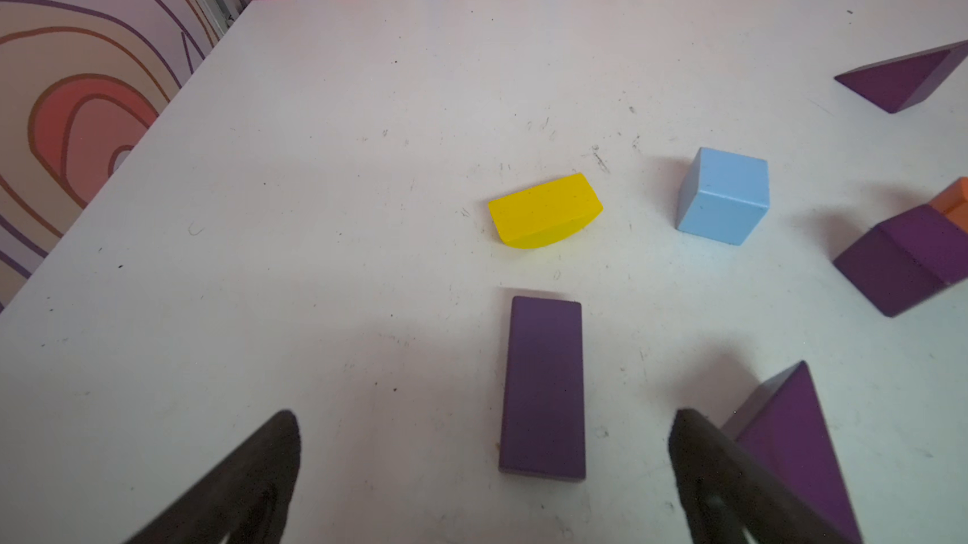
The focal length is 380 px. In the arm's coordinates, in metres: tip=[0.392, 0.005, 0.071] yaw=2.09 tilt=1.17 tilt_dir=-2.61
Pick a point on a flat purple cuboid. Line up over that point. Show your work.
Flat purple cuboid: at (543, 384)
Spot straight below the gripper: (489, 475)
Offset right in the image ≈ 0.021 m
Offset up in the image ≈ 0.025 m
Image right, in the arm's axes = (cos(yaw), sin(yaw)) = (cos(2.09), sin(2.09)) = (-0.496, 0.868)
Image up, in the arm's axes = (-sin(yaw), cos(yaw)) = (-0.868, -0.496)
Move = offset right × image right + offset up × image up = 0.021 × (-0.496, 0.868) + 0.025 × (-0.868, -0.496) = (-0.032, 0.006) m
Goal = tip + move = (0.392, 0.005) + (-0.032, 0.006) = (0.360, 0.011) m
Length of the move = √((-0.032)² + 0.006²) = 0.033 m
Already lined up (within 0.02 m)? 0.033 ≥ 0.02, so no
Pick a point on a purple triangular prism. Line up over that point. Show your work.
Purple triangular prism: at (792, 444)
Spot straight below the gripper: (489, 475)
Offset right in the image ≈ 0.093 m
Offset up in the image ≈ 0.002 m
Image right, in the arm's axes = (cos(yaw), sin(yaw)) = (cos(2.09), sin(2.09)) = (-0.496, 0.868)
Image up, in the arm's axes = (-sin(yaw), cos(yaw)) = (-0.868, -0.496)
Move = offset right × image right + offset up × image up = 0.093 × (-0.496, 0.868) + 0.002 × (-0.868, -0.496) = (-0.048, 0.080) m
Goal = tip + move = (0.392, 0.005) + (-0.048, 0.080) = (0.344, 0.085) m
Length of the move = √((-0.048)² + 0.080²) = 0.093 m
Already lined up (within 0.02 m)? 0.093 ≥ 0.02, so no
